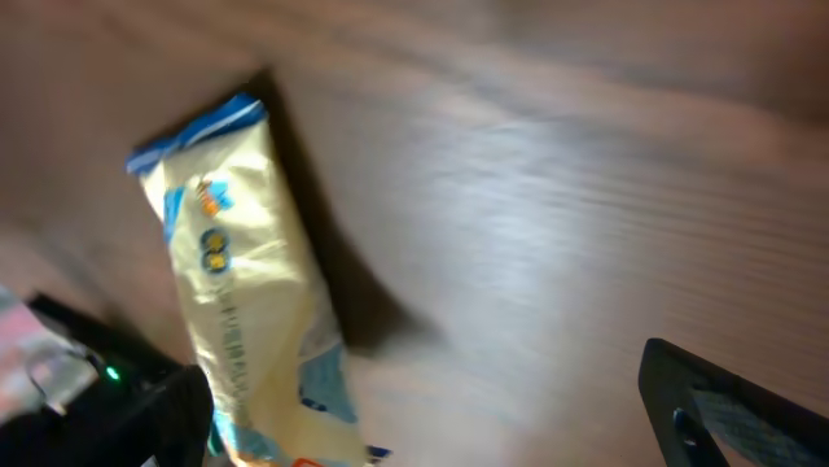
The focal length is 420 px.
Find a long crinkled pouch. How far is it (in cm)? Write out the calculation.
Pixel: (246, 299)
Edge pixels: (187, 321), (320, 274)
Span in pixels = √((320 - 187)² + (321 - 274)²) = 141 px
Actual span ≈ 6.2 cm
Depth = focal length × actual span / span in pixels = 420 × 6.2 / 141 = 18.5 cm
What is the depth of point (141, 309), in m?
0.426
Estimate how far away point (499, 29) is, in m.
0.124
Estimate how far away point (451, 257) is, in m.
0.191
